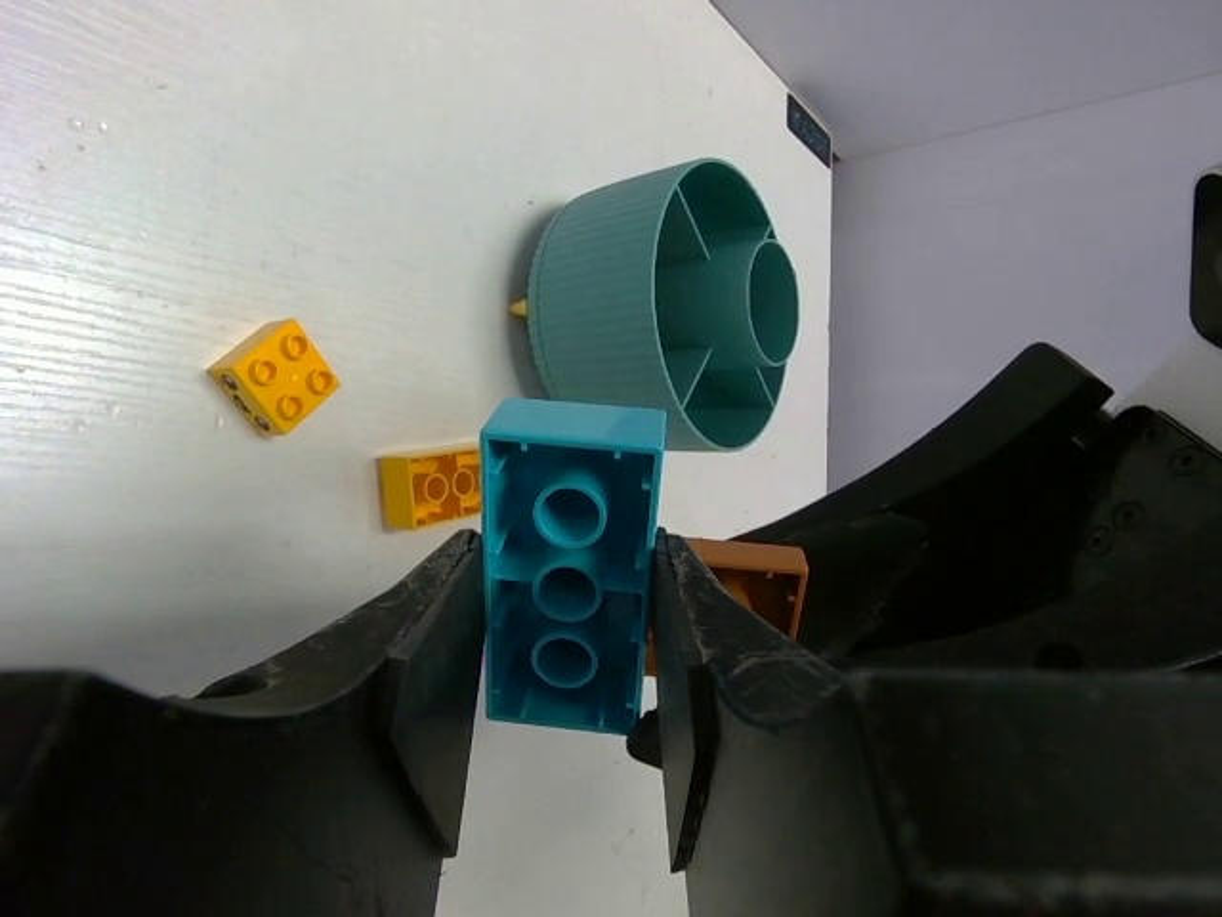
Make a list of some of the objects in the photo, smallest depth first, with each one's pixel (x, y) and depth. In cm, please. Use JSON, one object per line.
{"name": "orange toy brick", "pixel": [768, 579], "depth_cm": 16.3}
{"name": "yellow toy brick", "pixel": [275, 377], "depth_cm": 26.9}
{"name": "yellow toy brick", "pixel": [419, 490], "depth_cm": 32.5}
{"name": "teal plastic container", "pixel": [674, 291], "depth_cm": 37.4}

